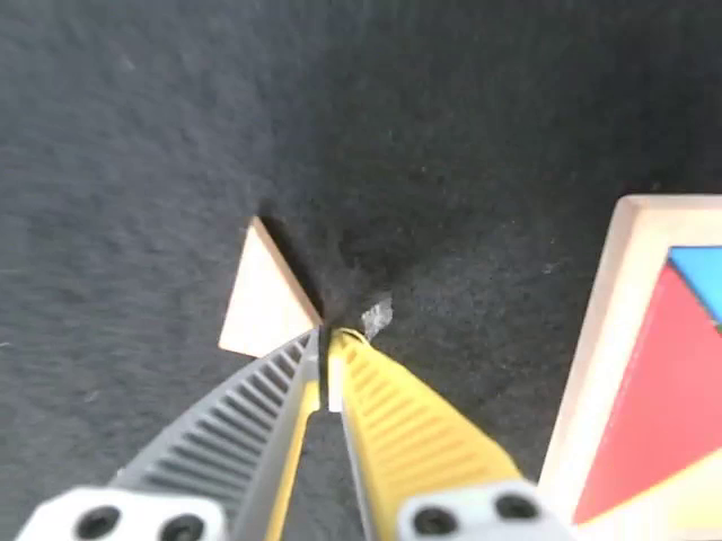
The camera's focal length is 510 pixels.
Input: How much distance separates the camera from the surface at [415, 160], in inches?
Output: 4.4
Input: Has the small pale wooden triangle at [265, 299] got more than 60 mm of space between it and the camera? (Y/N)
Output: Y.
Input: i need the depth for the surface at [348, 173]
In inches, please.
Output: 4.4
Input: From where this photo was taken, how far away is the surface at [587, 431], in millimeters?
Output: 144
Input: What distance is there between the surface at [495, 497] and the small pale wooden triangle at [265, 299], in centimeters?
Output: 7.0
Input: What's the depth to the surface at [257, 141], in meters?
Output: 0.108
